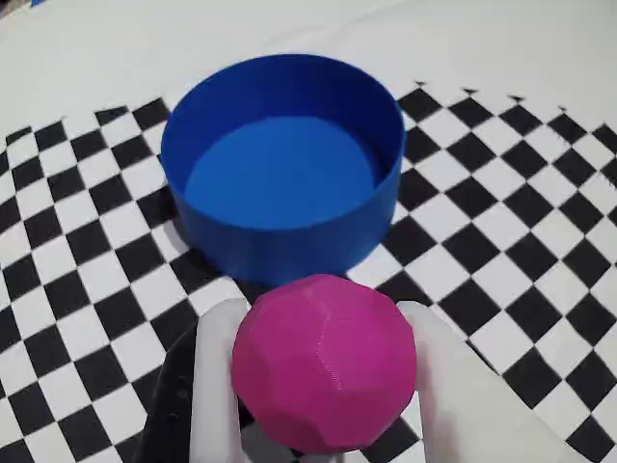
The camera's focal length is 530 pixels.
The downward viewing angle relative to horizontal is 56°.
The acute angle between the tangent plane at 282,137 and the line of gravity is 89°.
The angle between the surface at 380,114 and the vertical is 1°.
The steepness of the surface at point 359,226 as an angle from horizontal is 89°.
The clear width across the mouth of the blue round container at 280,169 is 3.9 inches.
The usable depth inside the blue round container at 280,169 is 1.5 inches.
